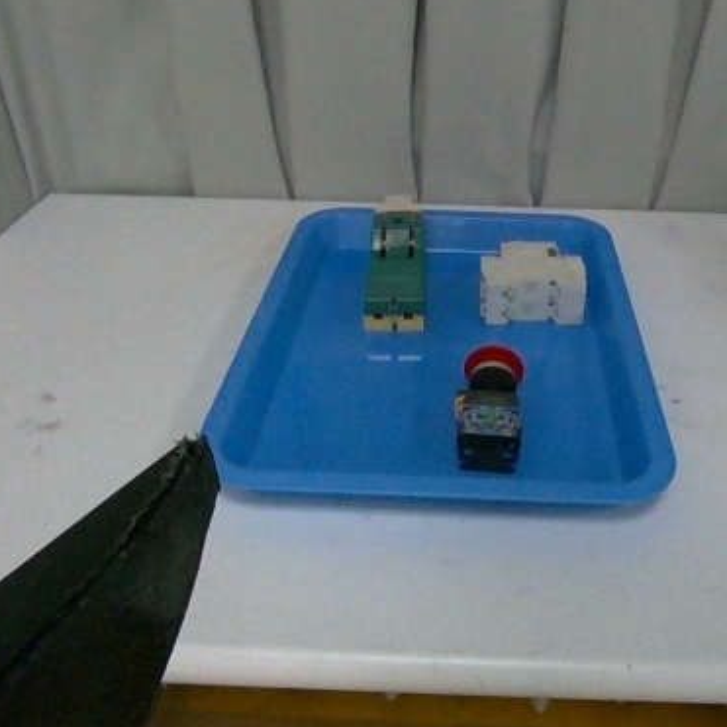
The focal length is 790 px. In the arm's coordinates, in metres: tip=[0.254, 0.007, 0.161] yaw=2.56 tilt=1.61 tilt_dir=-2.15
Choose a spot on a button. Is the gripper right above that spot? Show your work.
Button: pixel (490, 410)
Going straight down, the gripper lands: below the picture
Gap right in the picture ≈ 0.021 m
Gap up in the picture ≈ 0.282 m
Picture right, in the arm's axes = (cos(yaw), sin(yaw)) = (cos(2.56), sin(2.56)) = (-0.836, 0.549)
Picture up, in the arm's axes = (-sin(yaw), cos(yaw)) = (-0.549, -0.836)
Move = gap right * picture right + gap up * picture up = 0.021 * (-0.836, 0.549) + 0.282 * (-0.549, -0.836) = (-0.172, -0.224) m
Goal = tip + move = (0.254, 0.007) + (-0.172, -0.224) = (0.082, -0.217) m
Distance to move = sqrt((-0.172)^2 + (-0.224)^2) = 0.282 m
Lined up (within 0.02 m)? 0.282 >= 0.02, so no
